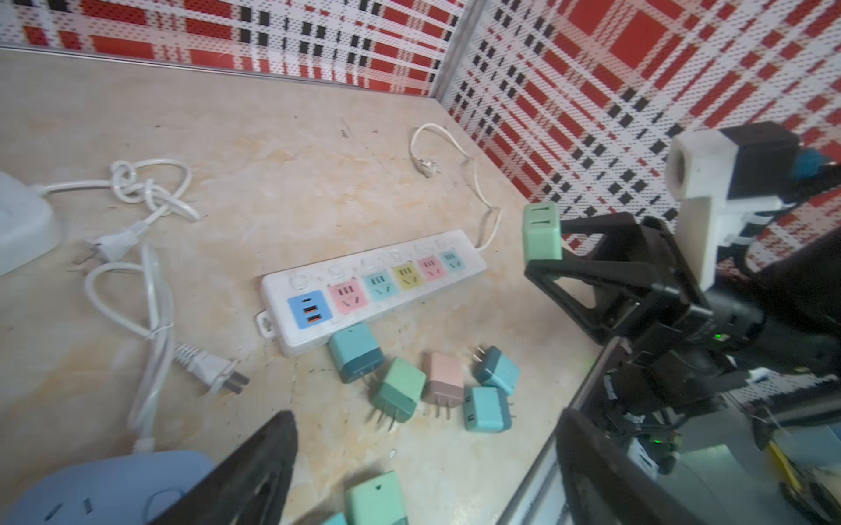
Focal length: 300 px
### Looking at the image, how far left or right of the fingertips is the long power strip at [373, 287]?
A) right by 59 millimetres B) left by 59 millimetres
B

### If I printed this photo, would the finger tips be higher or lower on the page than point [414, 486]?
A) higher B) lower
A

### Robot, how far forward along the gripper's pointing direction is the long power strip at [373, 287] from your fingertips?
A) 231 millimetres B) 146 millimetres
A

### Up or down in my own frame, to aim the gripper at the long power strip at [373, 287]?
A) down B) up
A

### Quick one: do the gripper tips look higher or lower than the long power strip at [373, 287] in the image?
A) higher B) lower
B

